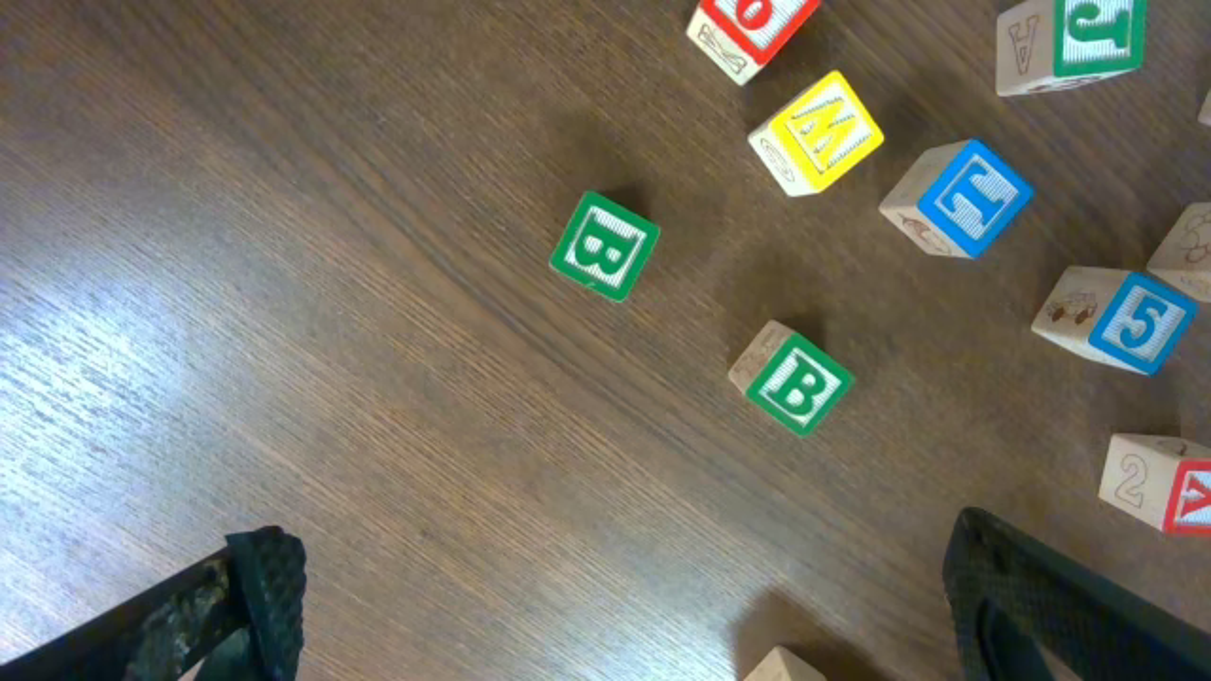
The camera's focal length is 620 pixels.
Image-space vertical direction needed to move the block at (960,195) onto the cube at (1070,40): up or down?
up
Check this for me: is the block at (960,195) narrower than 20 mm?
nope
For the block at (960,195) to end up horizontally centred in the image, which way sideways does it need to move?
left
